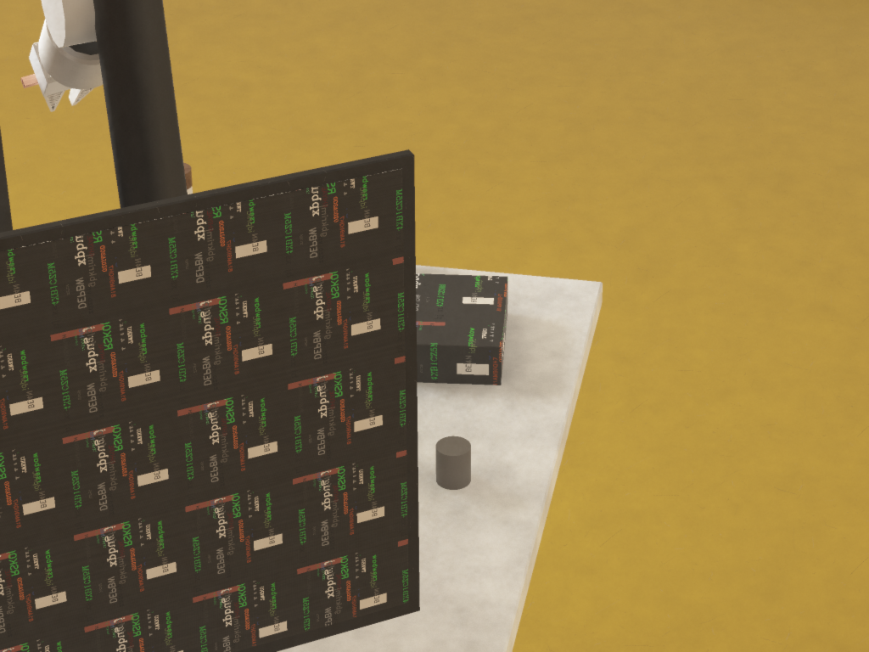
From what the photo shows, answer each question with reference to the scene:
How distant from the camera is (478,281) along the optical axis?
2211 millimetres

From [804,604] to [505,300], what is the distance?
0.914 m

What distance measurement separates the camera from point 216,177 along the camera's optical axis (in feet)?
13.073

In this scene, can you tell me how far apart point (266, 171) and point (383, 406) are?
8.377 ft

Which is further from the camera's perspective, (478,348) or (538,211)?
(538,211)

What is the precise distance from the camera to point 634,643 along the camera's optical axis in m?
2.809

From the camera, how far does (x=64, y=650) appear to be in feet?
4.832

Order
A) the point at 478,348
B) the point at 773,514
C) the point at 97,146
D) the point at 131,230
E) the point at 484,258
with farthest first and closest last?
the point at 97,146, the point at 484,258, the point at 773,514, the point at 478,348, the point at 131,230

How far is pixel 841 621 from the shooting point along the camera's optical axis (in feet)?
9.337

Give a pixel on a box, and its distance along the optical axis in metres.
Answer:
(461, 328), 2.129 metres

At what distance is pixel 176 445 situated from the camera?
1430mm

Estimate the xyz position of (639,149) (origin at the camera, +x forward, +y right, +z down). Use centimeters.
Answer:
(407.2, 39.3, -33.8)

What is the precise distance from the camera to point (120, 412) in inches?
55.06

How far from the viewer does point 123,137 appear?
1766 mm

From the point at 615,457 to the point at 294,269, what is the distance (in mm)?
1832

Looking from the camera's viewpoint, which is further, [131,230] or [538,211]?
[538,211]

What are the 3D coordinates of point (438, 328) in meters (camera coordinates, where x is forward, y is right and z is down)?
(2.131, 0.004, 0.002)

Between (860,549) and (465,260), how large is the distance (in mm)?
1001
